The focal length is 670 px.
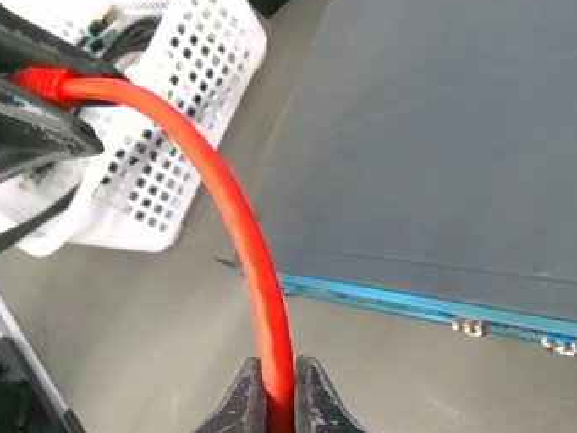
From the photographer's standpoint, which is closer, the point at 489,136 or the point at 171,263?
the point at 489,136

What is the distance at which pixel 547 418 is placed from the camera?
28.0 centimetres

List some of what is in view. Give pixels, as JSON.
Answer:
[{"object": "cable", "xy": [244, 225]}]

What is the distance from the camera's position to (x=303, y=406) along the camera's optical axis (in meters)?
0.108

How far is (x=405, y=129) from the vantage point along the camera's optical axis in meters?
0.348

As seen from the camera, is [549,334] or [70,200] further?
[70,200]

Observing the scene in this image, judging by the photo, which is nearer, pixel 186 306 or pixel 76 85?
pixel 76 85

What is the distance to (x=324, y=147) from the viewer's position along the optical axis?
0.385 meters

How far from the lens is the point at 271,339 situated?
0.121 meters

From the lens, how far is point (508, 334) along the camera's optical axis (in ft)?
0.991

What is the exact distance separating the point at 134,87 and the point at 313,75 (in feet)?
0.835

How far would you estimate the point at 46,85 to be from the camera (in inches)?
8.04

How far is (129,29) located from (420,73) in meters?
0.401

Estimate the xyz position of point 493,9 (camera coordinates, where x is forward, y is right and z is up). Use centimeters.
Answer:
(34.1, 10.3, 10.4)

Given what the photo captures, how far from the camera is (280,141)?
1.359ft

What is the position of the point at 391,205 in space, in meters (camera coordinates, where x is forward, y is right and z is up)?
(0.333, 0.052, 0.005)

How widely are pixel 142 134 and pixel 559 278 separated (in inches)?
11.79

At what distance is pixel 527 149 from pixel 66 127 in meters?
0.195
